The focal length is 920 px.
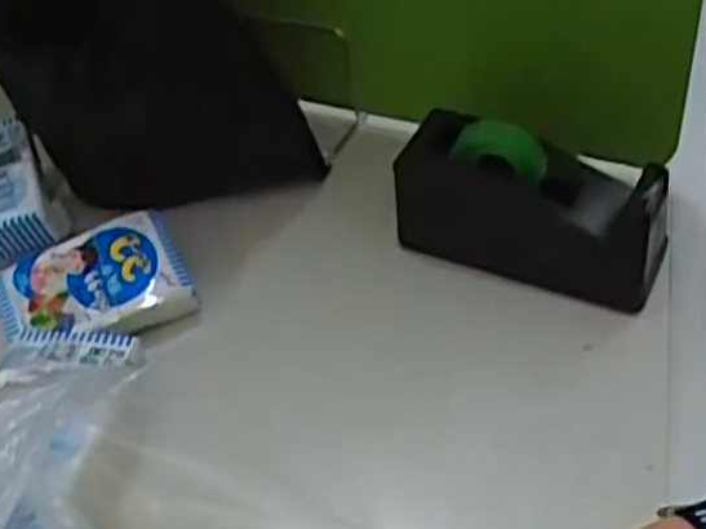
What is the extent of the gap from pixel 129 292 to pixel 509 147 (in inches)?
9.27

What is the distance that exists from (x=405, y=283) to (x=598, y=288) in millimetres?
126

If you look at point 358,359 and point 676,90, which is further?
point 358,359

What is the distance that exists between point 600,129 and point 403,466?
0.285 meters

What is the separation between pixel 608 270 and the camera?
1.677 feet

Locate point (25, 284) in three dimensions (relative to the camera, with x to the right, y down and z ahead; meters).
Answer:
(-0.191, 0.012, 0.541)

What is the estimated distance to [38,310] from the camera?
53.0cm

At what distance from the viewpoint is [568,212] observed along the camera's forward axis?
0.506 m

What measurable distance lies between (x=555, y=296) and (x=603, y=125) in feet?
0.337

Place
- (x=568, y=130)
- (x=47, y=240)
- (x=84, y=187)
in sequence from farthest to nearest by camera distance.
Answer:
(x=84, y=187)
(x=47, y=240)
(x=568, y=130)

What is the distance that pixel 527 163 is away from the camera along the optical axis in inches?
22.22

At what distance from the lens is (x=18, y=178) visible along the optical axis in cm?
58.5

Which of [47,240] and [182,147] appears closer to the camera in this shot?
[47,240]

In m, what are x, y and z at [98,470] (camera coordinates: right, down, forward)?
(-0.115, 0.093, 0.420)

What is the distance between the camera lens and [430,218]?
1.764 ft

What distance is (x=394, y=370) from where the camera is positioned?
2.075 feet

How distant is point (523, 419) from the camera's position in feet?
2.002

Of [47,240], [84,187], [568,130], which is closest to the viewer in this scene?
[568,130]

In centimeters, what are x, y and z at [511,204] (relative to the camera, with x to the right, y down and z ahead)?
(8.7, -3.3, 50.8)

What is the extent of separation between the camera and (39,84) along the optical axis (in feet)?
1.810

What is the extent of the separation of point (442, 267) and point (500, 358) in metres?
0.074

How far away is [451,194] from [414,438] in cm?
21.1

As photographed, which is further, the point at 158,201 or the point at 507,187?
the point at 158,201
